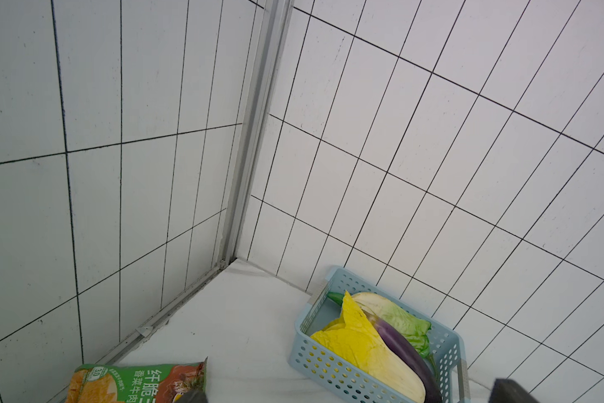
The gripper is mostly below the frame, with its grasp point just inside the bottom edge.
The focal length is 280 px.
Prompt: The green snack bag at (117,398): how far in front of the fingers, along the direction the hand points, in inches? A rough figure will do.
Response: About 6 inches along the axis.

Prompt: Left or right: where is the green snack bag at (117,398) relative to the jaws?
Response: Left, no doubt.

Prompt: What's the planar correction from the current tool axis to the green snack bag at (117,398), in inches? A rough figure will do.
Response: Go 10 inches to the left and 8 inches down.

